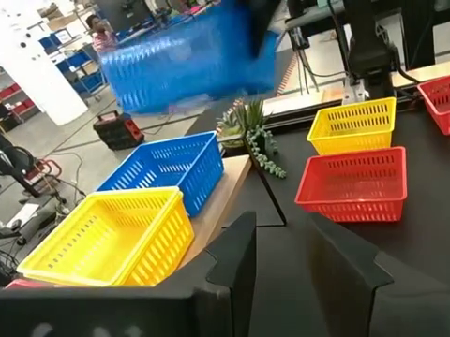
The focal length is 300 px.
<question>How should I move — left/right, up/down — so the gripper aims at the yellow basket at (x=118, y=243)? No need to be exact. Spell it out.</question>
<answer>Left: eighteen centimetres / down: sixteen centimetres</answer>
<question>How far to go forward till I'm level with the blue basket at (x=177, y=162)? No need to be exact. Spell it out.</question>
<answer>Thirty-three centimetres</answer>
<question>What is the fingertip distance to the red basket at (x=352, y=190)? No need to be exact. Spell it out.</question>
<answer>Forty-two centimetres</answer>
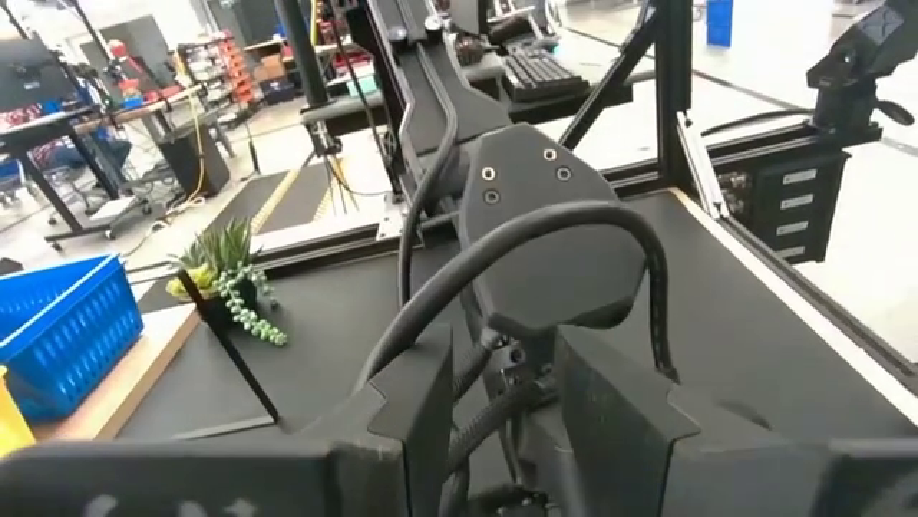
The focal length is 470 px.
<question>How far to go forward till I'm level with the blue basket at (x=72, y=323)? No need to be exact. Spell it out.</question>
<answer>Seventeen centimetres</answer>
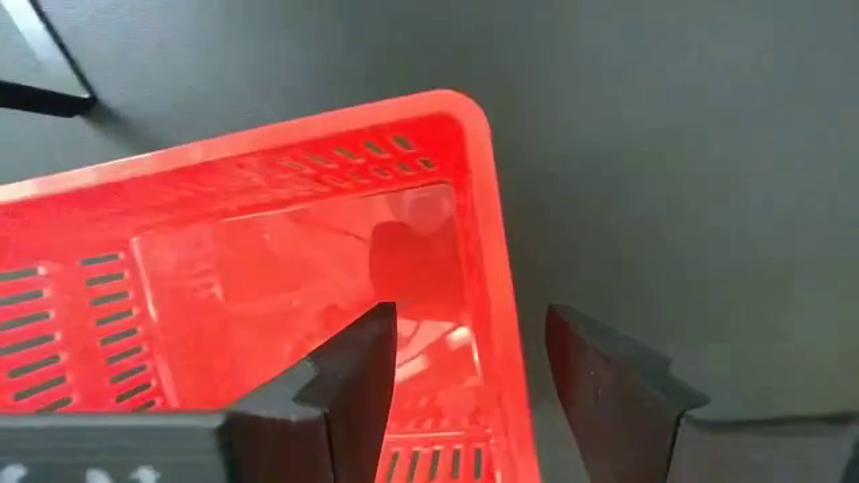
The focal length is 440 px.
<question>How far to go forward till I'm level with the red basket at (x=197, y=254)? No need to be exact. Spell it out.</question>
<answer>Six centimetres</answer>
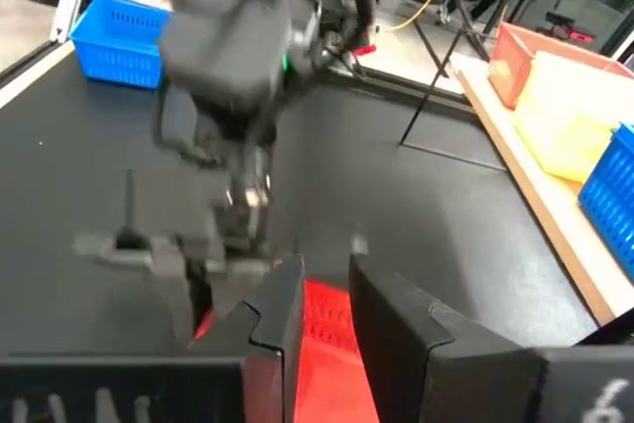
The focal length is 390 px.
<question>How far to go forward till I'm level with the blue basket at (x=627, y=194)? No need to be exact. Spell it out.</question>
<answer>Fourteen centimetres</answer>
